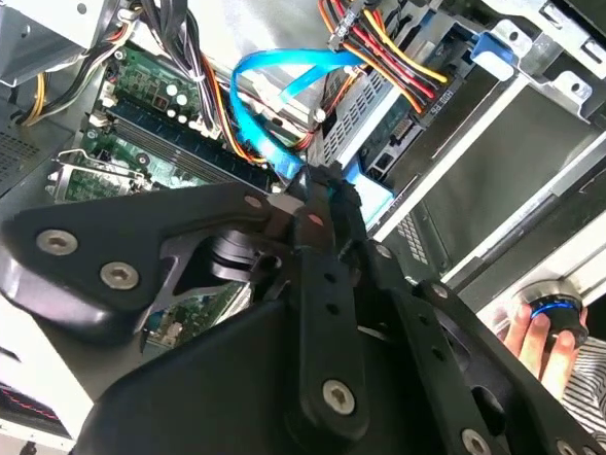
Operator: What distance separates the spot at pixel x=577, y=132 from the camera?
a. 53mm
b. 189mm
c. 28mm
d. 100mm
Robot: b.
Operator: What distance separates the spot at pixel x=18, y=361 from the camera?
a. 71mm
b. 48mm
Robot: a.
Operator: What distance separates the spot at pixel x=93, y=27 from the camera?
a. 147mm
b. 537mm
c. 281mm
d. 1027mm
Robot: a.
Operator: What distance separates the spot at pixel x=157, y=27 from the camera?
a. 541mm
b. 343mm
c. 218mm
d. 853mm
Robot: c.
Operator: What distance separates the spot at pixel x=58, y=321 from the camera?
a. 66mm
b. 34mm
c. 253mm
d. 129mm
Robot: a.
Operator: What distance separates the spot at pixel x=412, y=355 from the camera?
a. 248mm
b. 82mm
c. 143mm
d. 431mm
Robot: b.
